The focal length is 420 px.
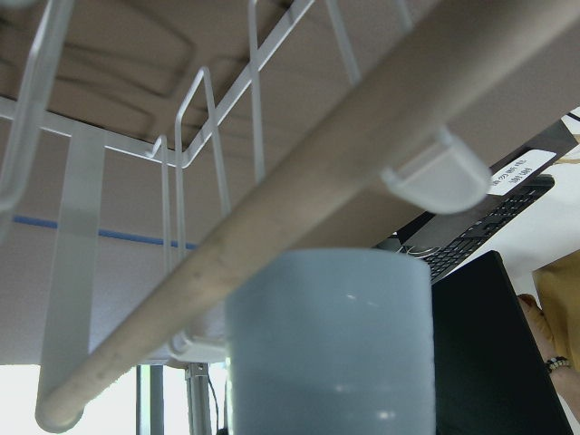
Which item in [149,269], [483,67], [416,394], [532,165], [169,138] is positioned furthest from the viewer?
[532,165]

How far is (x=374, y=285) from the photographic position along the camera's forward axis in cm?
12.5

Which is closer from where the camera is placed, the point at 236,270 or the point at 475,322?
the point at 236,270

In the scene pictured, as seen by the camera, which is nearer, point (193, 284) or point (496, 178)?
point (193, 284)

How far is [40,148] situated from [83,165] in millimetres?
54

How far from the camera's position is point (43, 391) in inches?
6.70

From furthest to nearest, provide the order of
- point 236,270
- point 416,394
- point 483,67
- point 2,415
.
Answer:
point 2,415 → point 416,394 → point 236,270 → point 483,67

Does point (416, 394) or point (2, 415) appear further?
point (2, 415)

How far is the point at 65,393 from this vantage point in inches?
5.99

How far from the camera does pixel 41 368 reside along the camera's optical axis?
0.580 feet

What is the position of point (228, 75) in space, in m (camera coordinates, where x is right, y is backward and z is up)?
(-0.038, -0.255, 0.086)

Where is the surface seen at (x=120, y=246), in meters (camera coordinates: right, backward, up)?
(-0.161, -0.396, -0.029)

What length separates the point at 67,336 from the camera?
7.41 inches

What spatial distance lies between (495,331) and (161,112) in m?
0.419

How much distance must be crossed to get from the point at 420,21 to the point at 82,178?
22.8cm

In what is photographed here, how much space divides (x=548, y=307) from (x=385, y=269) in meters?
1.153

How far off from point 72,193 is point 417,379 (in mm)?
201

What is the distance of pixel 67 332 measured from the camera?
189 mm

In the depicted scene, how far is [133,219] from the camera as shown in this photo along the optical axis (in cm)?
36.3

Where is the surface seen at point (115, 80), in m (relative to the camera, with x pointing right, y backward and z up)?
(-0.102, -0.244, 0.079)

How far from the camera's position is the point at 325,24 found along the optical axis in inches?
9.39

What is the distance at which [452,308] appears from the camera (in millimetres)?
528

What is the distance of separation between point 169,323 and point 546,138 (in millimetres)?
458
